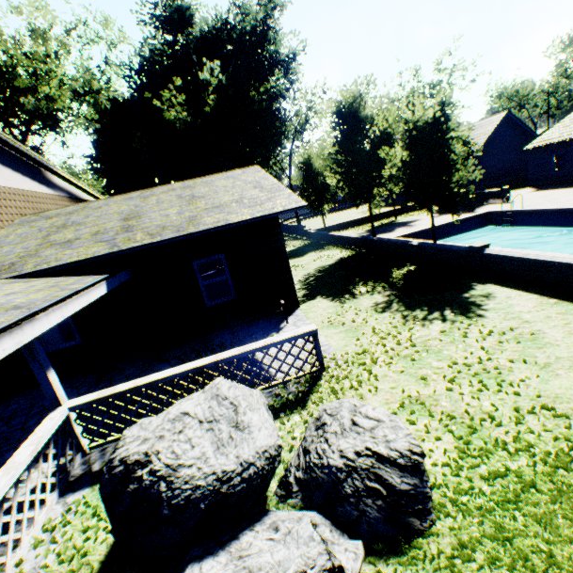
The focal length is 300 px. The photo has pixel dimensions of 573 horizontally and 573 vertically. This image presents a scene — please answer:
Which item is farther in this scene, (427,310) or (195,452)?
(427,310)

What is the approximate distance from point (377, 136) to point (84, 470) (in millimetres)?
17393

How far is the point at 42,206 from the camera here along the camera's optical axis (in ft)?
49.3

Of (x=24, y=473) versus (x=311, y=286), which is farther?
(x=311, y=286)

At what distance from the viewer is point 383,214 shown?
98.4 feet

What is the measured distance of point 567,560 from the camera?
105 inches

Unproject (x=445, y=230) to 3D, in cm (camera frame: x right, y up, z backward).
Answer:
(1081, 378, -2024)

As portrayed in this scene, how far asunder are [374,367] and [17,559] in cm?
608

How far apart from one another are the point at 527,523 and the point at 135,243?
894cm

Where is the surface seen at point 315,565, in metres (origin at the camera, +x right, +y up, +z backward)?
(0.26, -2.49, -2.70)

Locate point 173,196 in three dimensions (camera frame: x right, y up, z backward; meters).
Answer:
(-4.51, 3.63, -12.11)

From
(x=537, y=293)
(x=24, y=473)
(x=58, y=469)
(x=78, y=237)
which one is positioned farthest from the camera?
(x=78, y=237)

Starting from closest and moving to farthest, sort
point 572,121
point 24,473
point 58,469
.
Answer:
1. point 58,469
2. point 24,473
3. point 572,121

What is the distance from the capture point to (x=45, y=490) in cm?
516

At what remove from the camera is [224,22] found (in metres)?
48.8

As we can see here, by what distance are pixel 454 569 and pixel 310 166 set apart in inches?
1028

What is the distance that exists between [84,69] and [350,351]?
3498cm

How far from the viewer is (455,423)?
4.43 metres

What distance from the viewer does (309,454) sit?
13.3 feet

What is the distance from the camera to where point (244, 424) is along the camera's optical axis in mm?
3793

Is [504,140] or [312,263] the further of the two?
[504,140]

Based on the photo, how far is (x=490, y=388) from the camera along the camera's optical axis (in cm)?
493

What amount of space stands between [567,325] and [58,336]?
17.4 metres
